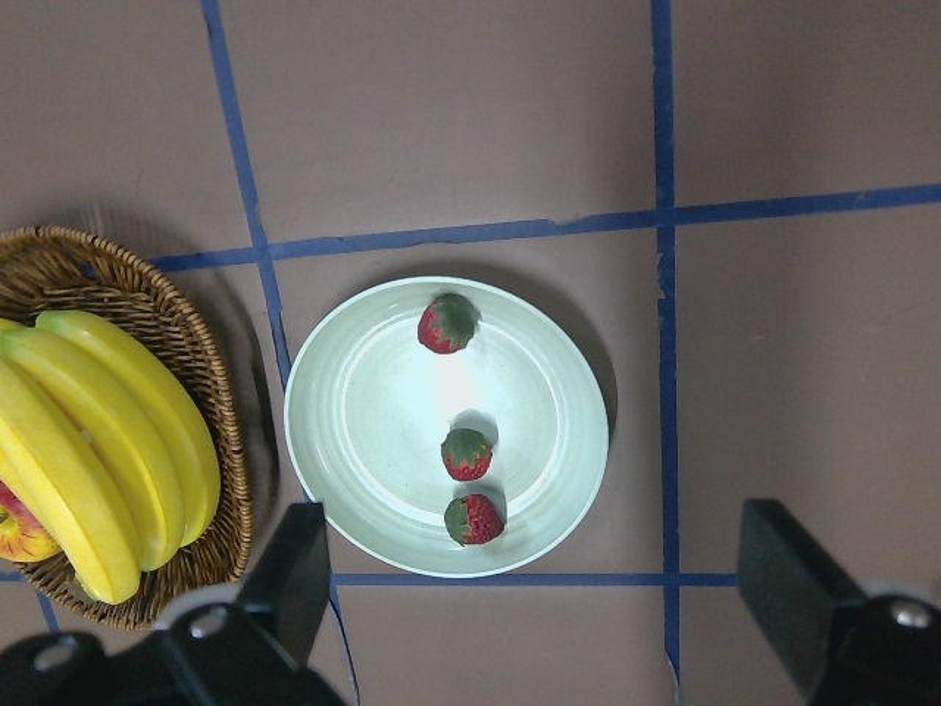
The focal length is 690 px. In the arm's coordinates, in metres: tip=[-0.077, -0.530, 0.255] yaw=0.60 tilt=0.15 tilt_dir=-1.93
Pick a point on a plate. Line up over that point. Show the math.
Plate: at (374, 400)
Where the gripper would land: (565, 290)
Gap right in the picture ≈ -0.119 m
Gap up in the picture ≈ -0.071 m
Picture right, in the arm's axes = (cos(yaw), sin(yaw)) = (cos(0.60), sin(0.60)) = (0.825, 0.565)
Picture up, in the arm's axes = (-sin(yaw), cos(yaw)) = (-0.565, 0.825)
Move = gap right × picture right + gap up × picture up = -0.119 × (0.825, 0.565) + (-0.071) × (-0.565, 0.825) = (-0.058, -0.126) m
Goal = tip + move = (-0.077, -0.530) + (-0.058, -0.126) = (-0.135, -0.656) m
Distance to move = √((-0.058)² + (-0.126)²) = 0.139 m
Lined up before the move (within 0.02 m)? 0.139 ≥ 0.02, so no
